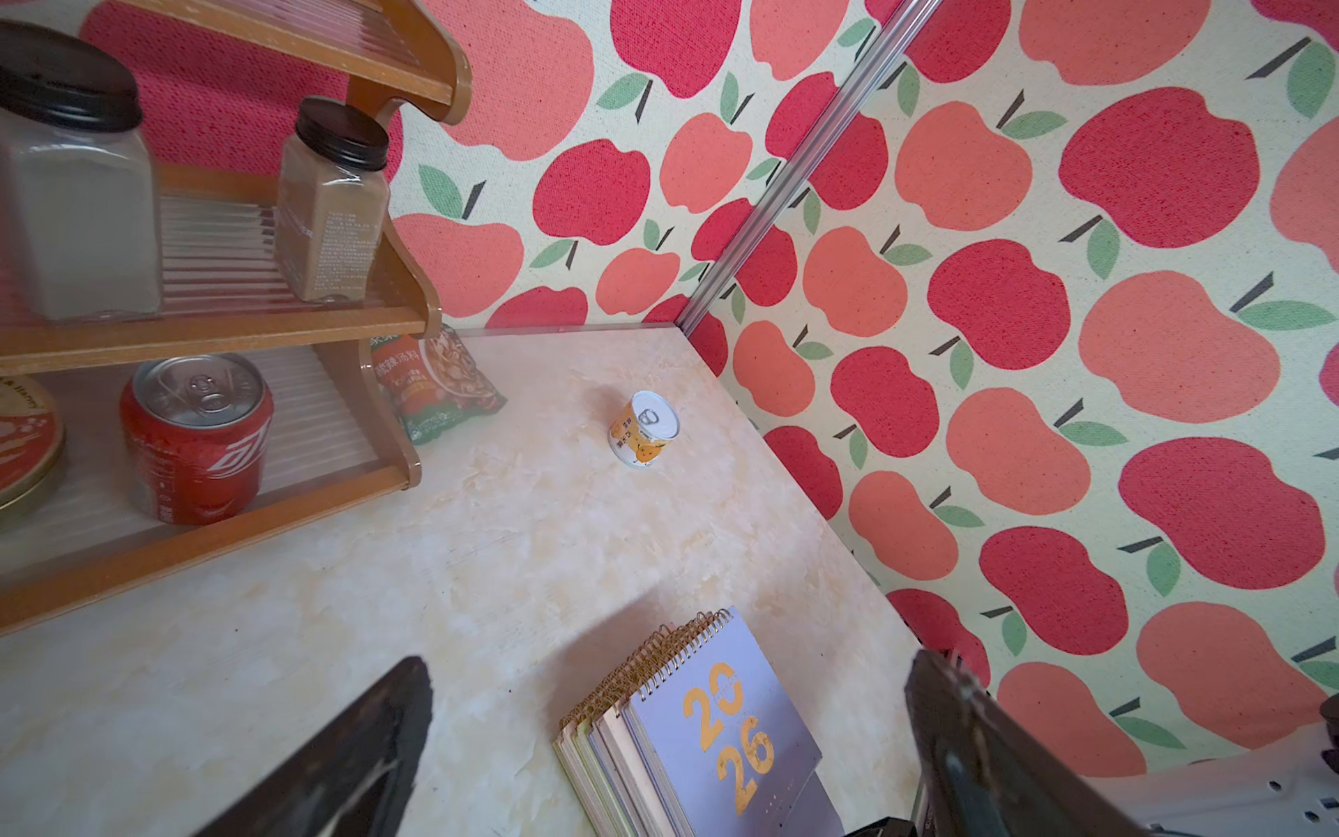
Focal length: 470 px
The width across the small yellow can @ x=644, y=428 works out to 0.091 m.
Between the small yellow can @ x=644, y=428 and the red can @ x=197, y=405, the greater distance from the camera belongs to the small yellow can.
